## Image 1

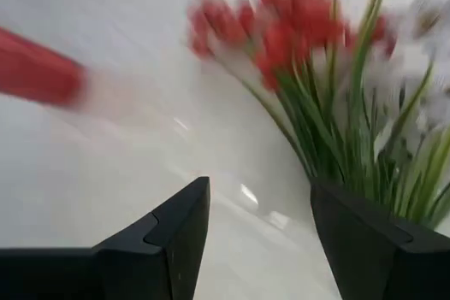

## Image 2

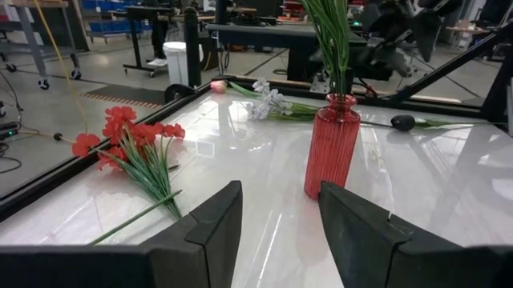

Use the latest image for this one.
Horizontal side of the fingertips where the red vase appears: right
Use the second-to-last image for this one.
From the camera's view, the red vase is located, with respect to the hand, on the left.
